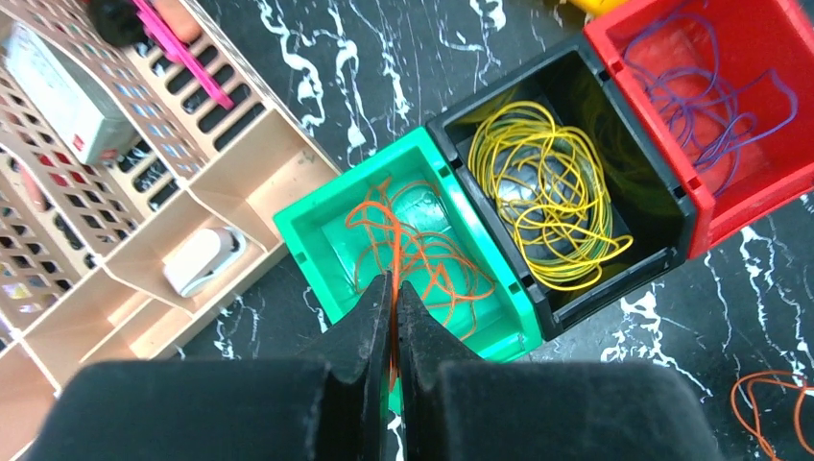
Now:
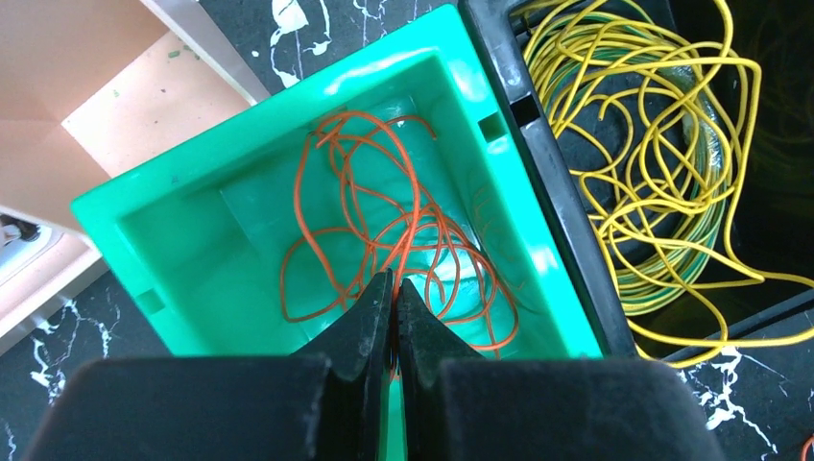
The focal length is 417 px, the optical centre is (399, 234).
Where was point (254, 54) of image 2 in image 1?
[339, 158]
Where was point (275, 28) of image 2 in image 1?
[349, 145]
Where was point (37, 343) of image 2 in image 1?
[219, 322]
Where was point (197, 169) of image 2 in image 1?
[322, 199]
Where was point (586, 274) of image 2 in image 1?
[496, 234]
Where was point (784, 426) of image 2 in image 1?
[711, 374]
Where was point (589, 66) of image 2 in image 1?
[508, 146]
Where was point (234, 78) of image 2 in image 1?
[334, 166]
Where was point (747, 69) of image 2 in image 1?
[590, 138]
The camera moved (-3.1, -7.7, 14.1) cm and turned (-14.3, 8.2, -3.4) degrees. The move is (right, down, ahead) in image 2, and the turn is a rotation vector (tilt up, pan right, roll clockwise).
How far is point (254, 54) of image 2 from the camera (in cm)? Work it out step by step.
Match in image 1: (339, 158)
Lens distortion: small
Without the rotation = (339, 158) rotated by (14.3, -8.2, 3.4) degrees = (277, 32)
Parallax in x = 277 − 254 = 23 px
Pixels from centre = 277 − 399 = -122 px
Depth = (focal length × move right − pixels from centre × move ahead) ÷ parallax = (417 × (-3.1) − (-122) × 14.1) ÷ 23 = (-1292.7 − (-1720.2)) ÷ 23 = 427.5 ÷ 23 = 18.6 cm
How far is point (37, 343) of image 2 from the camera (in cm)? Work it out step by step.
Match in image 1: (219, 322)
Lens distortion: small
Without the rotation = (219, 322) rotated by (14.3, -8.2, 3.4) degrees = (145, 206)
Parallax in y = 206 − 343 = -137 px
Pixels from centre = 206 − 234 = -28 px
Depth = (focal length × move down − pixels from centre × move ahead) ÷ parallax = (417 × (-7.7) − (-28) × 14.1) ÷ (-137) = (-3210.9 − (-394.8)) ÷ (-137) = -2816.1 ÷ (-137) = 20.6 cm
